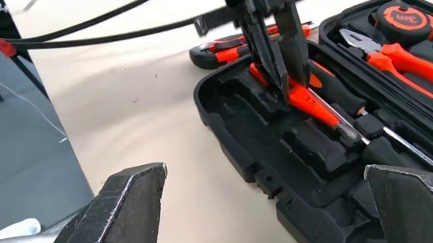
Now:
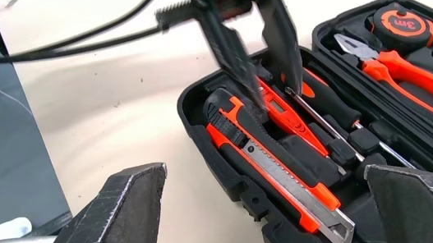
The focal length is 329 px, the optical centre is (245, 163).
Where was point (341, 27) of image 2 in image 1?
[346, 22]
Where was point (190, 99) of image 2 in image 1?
[205, 90]
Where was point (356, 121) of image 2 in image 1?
[362, 109]
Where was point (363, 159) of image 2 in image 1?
[369, 142]
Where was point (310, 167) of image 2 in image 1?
[320, 150]
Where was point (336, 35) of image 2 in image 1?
[341, 30]
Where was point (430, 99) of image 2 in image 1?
[432, 88]
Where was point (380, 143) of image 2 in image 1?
[385, 128]
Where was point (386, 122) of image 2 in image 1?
[390, 109]
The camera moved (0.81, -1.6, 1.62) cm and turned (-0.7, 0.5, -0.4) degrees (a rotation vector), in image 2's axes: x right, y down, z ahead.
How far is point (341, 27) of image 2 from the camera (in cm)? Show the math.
Same point in image 1: (346, 22)
Lens distortion: small
Without the rotation = (346, 22) rotated by (0.7, -0.5, 0.4) degrees = (344, 18)
Parallax in y = 18 − 27 = -9 px, too small to triangulate
Estimated depth ≈ 33.3 cm
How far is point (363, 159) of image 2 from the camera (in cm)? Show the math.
Same point in image 1: (369, 142)
Lens distortion: small
Without the rotation = (369, 142) rotated by (0.7, -0.5, 0.4) degrees = (366, 139)
Parallax in y = 139 − 159 = -20 px
Pixels from centre = 139 − 163 = -24 px
Depth = (focal length × move down − pixels from centre × move ahead) ÷ parallax = (329 × (-1.6) − (-24) × 1.62) ÷ (-20) = (-526.4 − (-38.88)) ÷ (-20) = -487.52 ÷ (-20) = 24.4 cm
